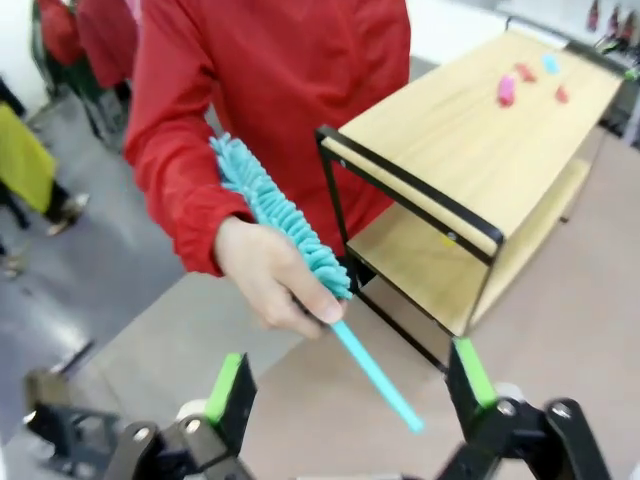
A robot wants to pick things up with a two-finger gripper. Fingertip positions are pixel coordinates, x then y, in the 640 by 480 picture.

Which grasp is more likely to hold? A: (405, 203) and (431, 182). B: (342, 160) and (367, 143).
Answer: A

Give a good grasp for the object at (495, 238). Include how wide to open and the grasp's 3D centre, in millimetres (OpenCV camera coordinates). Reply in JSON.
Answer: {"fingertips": [[404, 205], [434, 182]], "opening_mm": 36, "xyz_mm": [76, -42, 282]}

